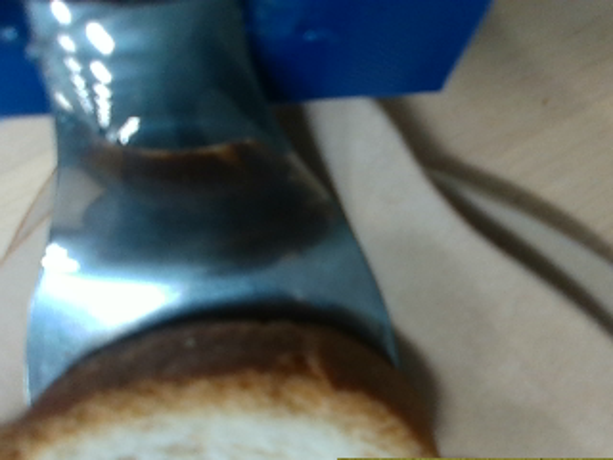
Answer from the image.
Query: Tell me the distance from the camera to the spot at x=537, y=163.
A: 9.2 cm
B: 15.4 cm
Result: A
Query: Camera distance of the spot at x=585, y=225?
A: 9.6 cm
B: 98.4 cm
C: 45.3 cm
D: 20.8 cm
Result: A
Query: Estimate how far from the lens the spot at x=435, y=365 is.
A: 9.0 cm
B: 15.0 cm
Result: A
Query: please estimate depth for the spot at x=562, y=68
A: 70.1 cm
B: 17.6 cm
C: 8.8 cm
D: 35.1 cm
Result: C
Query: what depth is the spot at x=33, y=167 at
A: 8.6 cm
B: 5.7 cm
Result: A
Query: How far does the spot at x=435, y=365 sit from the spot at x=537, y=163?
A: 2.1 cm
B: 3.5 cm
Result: B
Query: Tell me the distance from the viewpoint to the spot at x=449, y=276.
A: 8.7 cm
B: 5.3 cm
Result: A
